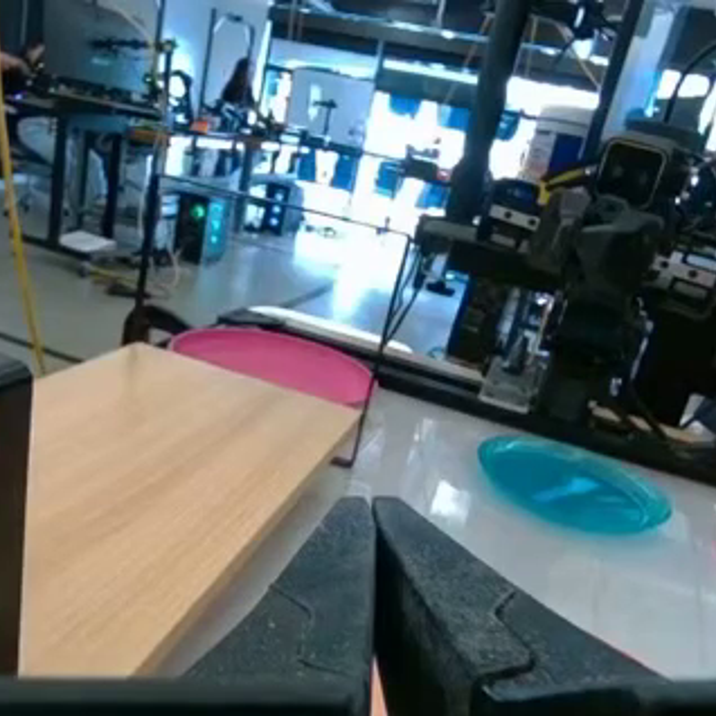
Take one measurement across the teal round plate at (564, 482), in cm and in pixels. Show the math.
Physical size ≈ 15.5 cm
Opposite edges: (479, 457), (667, 519)
Size in the image = √((667 − 479)² + (519 − 457)²) = 198 px
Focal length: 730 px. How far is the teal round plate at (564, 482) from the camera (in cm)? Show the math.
Depth = focal length × physical size ÷ size in the image = 730 × 15.5 ÷ 198 = 57.1 cm
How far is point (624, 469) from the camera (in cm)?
65.6
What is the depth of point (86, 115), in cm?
400.7
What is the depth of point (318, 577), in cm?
7.8
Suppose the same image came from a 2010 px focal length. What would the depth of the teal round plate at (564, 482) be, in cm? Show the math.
Depth = focal length × physical size ÷ size in the image = 2010 × 15.5 ÷ 198 = 157.3 cm
